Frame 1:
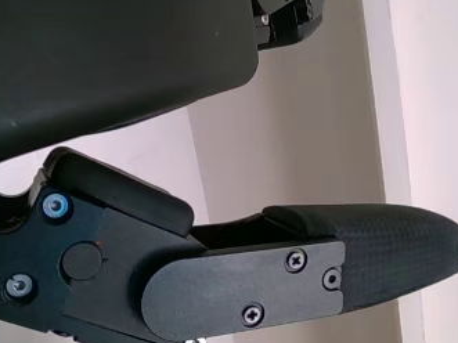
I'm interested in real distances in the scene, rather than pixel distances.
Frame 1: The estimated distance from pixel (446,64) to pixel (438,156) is 9.8 cm.
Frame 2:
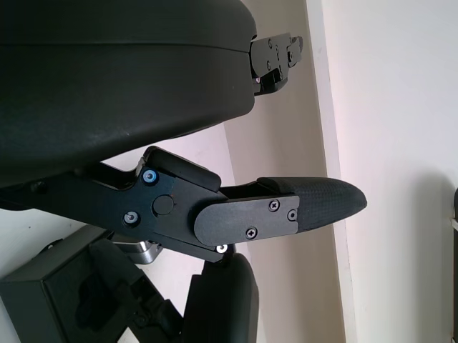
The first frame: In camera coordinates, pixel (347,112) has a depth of 54.4 cm.
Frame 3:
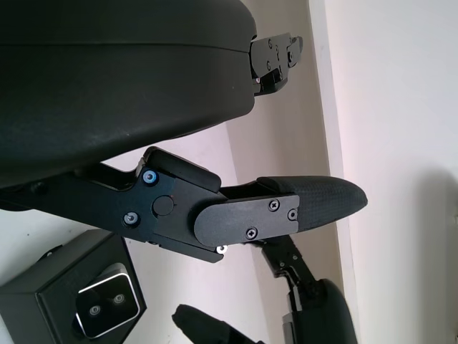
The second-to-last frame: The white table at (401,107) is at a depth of 55.8 cm.
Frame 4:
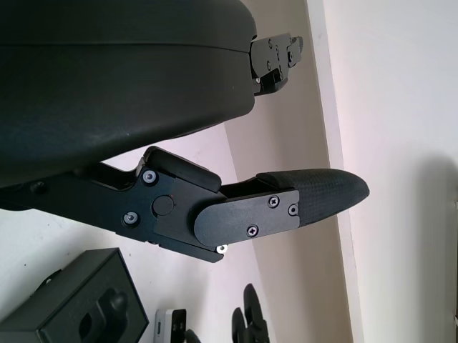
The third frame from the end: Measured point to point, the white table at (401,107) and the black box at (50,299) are 63.3 cm apart.
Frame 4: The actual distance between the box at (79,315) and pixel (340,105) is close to 53.0 cm.
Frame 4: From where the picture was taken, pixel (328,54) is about 47.8 cm away.
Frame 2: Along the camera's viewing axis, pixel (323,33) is 48.6 cm out.
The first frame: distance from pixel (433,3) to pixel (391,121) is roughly 13.1 cm
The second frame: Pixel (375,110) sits 56.2 cm from the camera.
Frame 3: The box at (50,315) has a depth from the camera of 15.7 cm.
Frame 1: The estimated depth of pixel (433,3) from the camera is 55.9 cm.
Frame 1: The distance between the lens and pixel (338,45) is 52.8 cm.
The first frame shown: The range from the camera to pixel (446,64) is 57.4 cm.
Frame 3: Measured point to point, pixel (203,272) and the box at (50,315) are 28.4 cm apart.
